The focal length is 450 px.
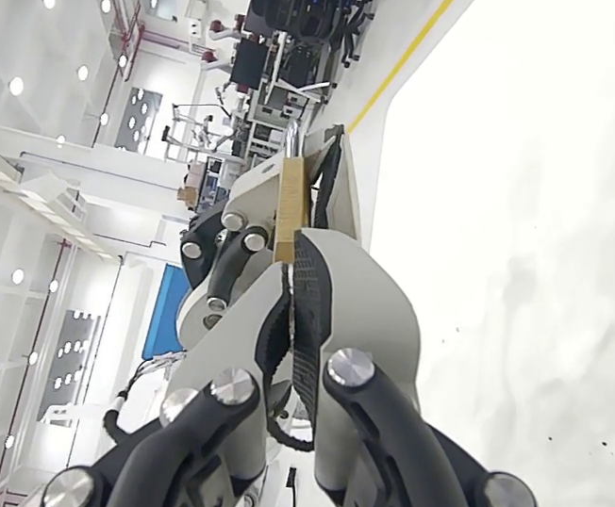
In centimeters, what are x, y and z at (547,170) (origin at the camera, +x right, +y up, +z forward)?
(16.5, 5.8, 32.2)

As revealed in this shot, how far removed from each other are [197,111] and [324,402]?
6.275 meters

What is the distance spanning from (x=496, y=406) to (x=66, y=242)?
657.3cm

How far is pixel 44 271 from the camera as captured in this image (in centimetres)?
556.5

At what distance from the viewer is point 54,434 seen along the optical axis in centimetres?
538.7

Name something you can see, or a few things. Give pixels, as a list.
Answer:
- key (290, 280)

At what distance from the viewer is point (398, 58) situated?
2.999 meters

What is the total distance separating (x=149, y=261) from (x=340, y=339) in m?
6.327

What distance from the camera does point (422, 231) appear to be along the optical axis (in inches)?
19.21

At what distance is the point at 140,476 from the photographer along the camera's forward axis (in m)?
0.066

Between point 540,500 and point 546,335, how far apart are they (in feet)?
0.322

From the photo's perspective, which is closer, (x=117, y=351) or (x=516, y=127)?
(x=516, y=127)

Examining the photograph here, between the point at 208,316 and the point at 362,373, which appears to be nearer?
the point at 362,373

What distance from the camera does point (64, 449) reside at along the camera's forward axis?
5.402m

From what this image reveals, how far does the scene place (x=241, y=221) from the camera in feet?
0.570

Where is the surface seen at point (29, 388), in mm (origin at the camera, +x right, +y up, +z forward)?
(-3503, -1706, 5325)

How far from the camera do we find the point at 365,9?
13.849ft

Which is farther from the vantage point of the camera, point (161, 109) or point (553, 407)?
point (161, 109)
